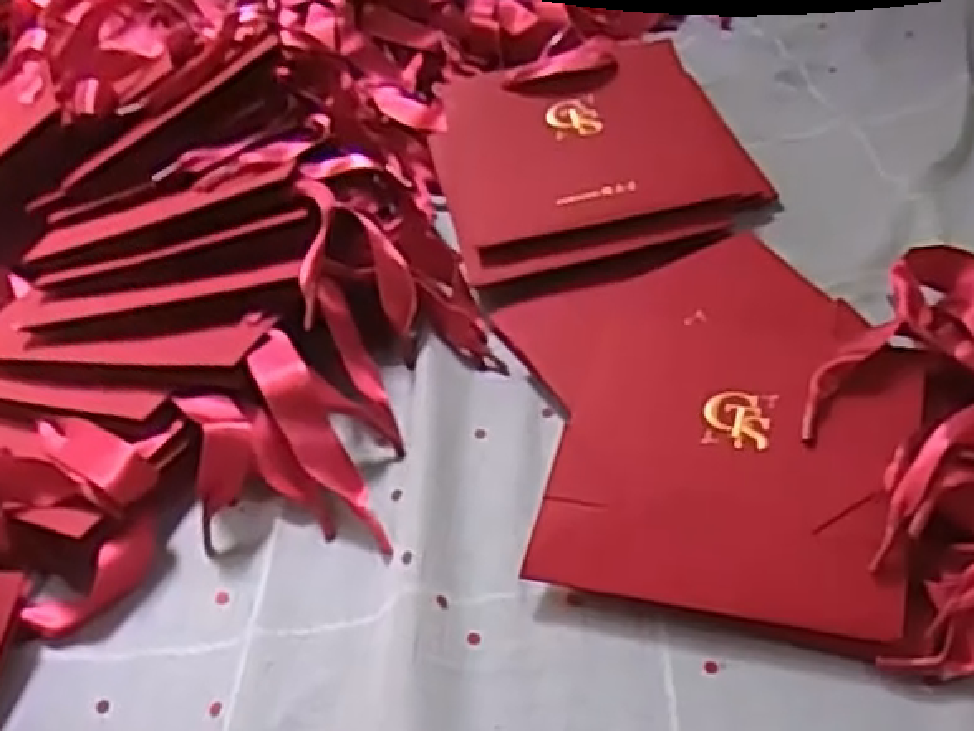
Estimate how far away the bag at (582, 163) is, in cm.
60.3
